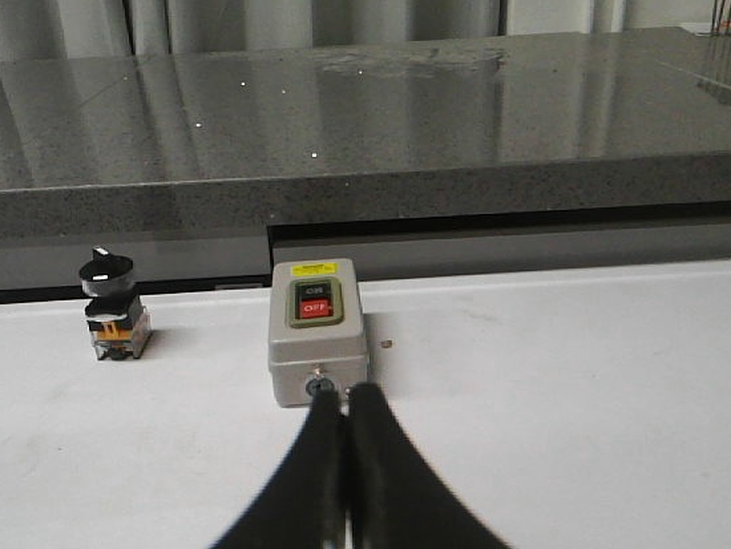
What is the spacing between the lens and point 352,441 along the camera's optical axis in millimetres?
92

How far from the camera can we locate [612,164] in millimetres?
490

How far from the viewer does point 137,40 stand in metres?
1.011

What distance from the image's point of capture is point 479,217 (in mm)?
524

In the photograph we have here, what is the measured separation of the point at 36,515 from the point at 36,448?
0.052 m

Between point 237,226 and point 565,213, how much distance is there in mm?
259

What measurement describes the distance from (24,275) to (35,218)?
2.41 inches

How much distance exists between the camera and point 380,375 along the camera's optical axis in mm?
423

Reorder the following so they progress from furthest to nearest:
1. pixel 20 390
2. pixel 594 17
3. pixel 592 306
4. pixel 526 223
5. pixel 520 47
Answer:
pixel 594 17
pixel 520 47
pixel 526 223
pixel 592 306
pixel 20 390

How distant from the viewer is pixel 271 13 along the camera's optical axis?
1049 mm

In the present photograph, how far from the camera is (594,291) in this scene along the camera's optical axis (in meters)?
0.510

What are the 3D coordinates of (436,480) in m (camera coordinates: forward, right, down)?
(0.084, 0.009, 0.026)

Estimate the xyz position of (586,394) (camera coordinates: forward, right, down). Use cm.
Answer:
(40.2, 13.2, 7.2)

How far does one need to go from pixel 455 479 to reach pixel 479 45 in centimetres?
77.7

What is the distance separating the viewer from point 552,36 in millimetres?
1021

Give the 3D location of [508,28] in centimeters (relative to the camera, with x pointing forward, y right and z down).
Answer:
(105.2, 22.8, -39.3)

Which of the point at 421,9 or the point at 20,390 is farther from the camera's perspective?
the point at 421,9

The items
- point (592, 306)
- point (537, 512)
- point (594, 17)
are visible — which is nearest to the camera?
point (537, 512)

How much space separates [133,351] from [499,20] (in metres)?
0.857

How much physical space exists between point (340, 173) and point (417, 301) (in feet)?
0.373

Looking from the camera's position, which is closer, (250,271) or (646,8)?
(250,271)

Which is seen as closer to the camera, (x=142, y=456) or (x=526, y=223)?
(x=142, y=456)

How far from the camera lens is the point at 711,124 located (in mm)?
561
